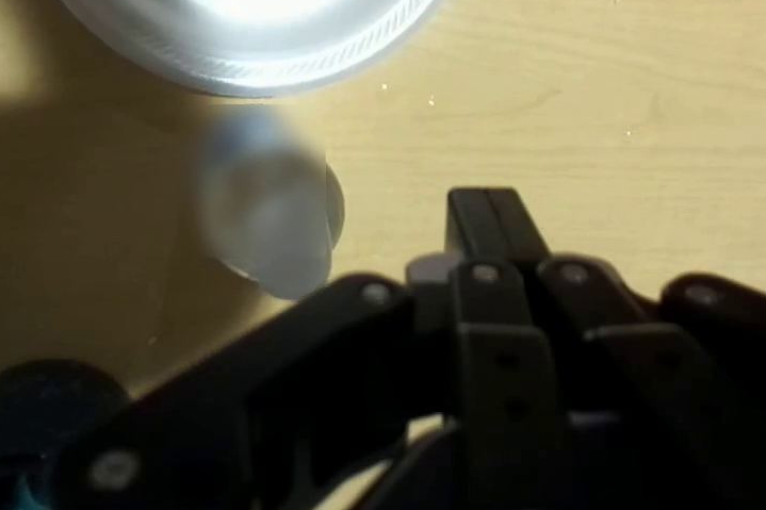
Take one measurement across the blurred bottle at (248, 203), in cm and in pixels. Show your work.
True size ≈ 6.0 cm
Edge pixels: (196, 203), (342, 203)
Size in the image = 342 − 196 = 146 px
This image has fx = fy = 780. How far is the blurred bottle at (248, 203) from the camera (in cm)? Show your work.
Depth = focal length × true size / size in the image = 780 × 6.0 / 146 = 32.1 cm
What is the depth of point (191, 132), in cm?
39.2
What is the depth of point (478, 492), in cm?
7.4
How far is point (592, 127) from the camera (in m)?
0.448
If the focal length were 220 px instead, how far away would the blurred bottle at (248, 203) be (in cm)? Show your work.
Depth = focal length × true size / size in the image = 220 × 6.0 / 146 = 9.0 cm
